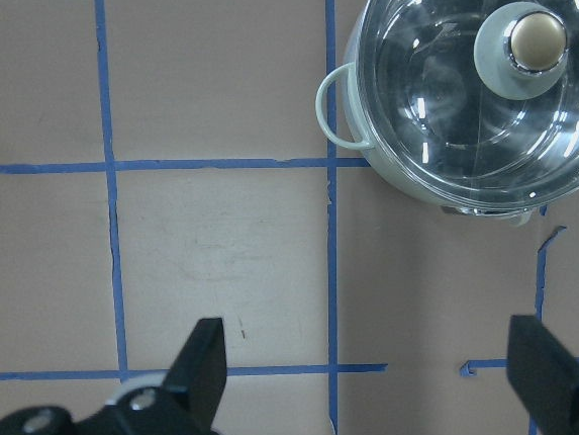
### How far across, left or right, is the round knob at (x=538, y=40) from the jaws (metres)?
0.123 metres to the right.

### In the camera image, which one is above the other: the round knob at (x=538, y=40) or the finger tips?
The round knob at (x=538, y=40).

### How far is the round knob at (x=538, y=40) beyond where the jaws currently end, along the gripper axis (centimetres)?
18.9 centimetres.

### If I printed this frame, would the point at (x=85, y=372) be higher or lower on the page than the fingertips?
Lower.

